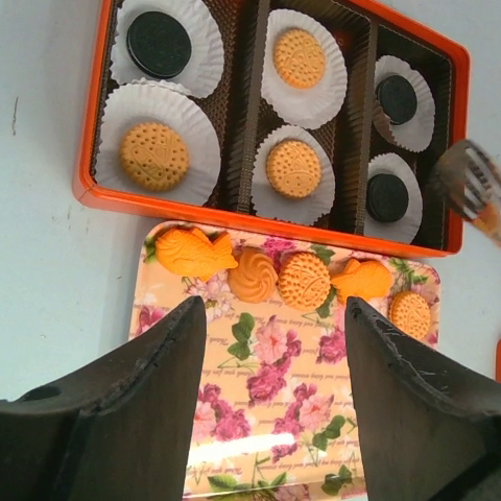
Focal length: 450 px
If this photo were mirrored top-to-bottom, would the white paper cup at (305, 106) appear on the right or left of the round golden cookie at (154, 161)?
Right.
Suppose this picture is shown in a mirrored, selfie-style preview. Does the white paper cup appear on the right or left side of the round golden cookie?
Left.
